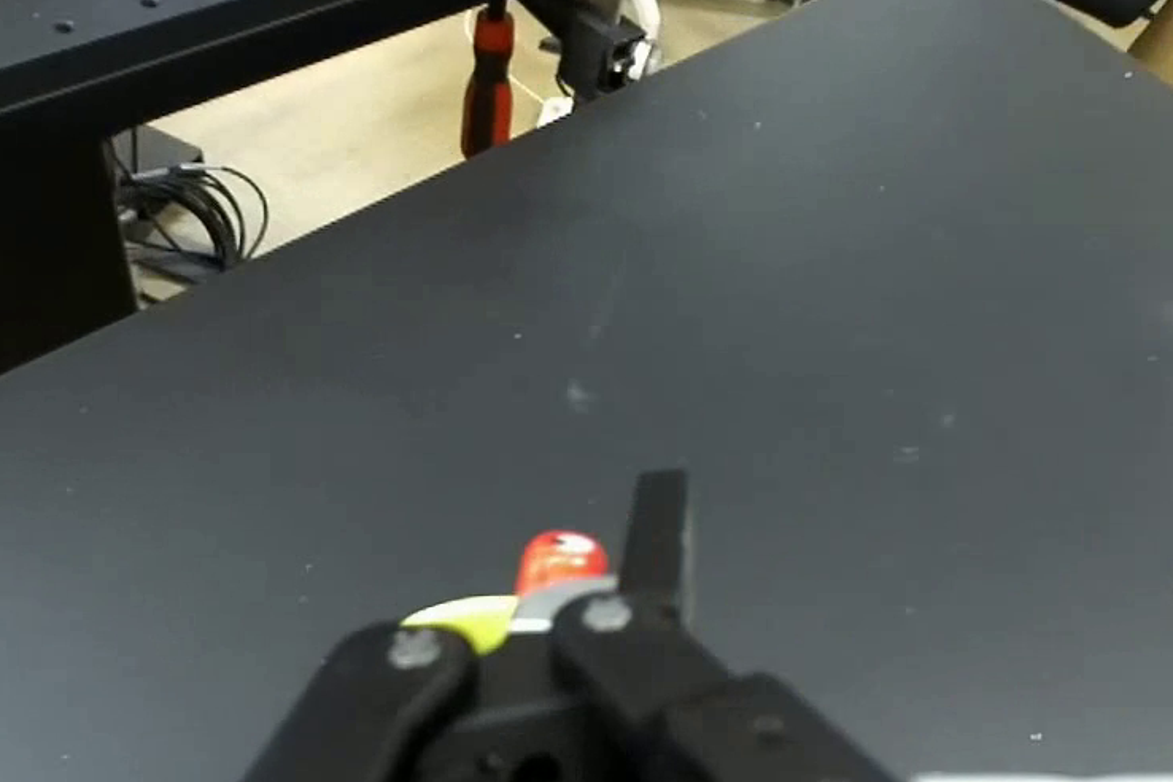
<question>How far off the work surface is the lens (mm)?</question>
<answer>335 mm</answer>
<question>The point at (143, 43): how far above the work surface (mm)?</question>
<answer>59 mm</answer>
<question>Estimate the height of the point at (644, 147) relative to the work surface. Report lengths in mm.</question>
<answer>0 mm</answer>
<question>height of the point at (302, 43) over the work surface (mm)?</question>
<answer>39 mm</answer>
